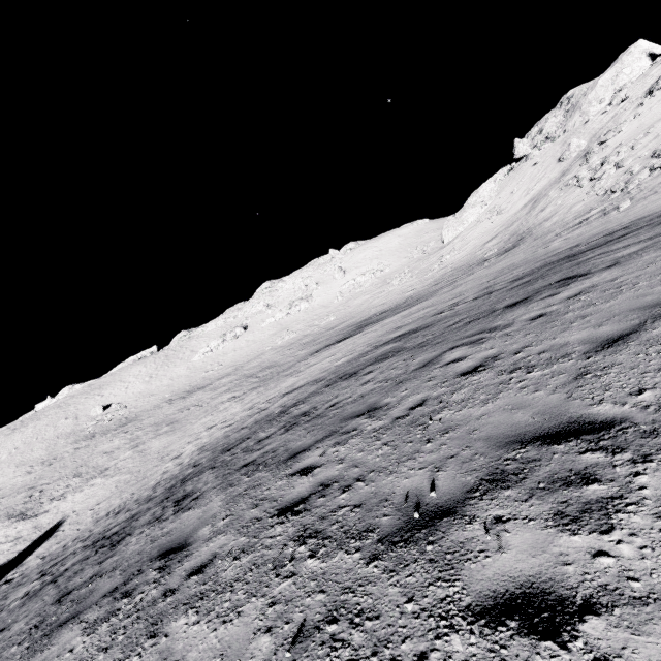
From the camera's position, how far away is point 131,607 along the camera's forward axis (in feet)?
14.0

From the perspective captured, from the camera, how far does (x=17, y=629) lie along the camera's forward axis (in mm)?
6305

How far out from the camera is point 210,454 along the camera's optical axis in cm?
1399

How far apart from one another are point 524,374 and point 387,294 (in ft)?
154

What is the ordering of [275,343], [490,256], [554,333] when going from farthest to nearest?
[275,343], [490,256], [554,333]

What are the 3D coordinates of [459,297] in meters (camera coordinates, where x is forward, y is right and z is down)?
(18.62, 7.25, -1.83)

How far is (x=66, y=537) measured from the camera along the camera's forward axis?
20.5 m

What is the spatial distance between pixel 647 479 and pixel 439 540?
1.64 meters

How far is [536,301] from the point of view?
30.9 feet

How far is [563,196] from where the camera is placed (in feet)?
115

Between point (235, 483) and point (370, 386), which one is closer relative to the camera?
point (235, 483)

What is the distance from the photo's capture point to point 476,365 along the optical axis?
21.7 ft

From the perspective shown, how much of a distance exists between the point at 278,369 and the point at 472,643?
1316 inches

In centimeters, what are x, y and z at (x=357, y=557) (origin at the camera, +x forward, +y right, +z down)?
(308, 26, 211)

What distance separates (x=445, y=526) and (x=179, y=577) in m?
3.67

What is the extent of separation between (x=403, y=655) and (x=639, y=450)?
248 cm

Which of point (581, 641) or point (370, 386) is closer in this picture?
point (581, 641)

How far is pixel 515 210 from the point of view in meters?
44.8

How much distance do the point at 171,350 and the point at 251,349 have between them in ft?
85.6

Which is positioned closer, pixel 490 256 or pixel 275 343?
pixel 490 256

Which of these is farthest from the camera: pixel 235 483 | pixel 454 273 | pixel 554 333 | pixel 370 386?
pixel 454 273

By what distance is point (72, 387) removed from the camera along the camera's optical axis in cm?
7681

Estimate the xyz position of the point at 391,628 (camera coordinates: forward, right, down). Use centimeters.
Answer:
(227, 42, 205)
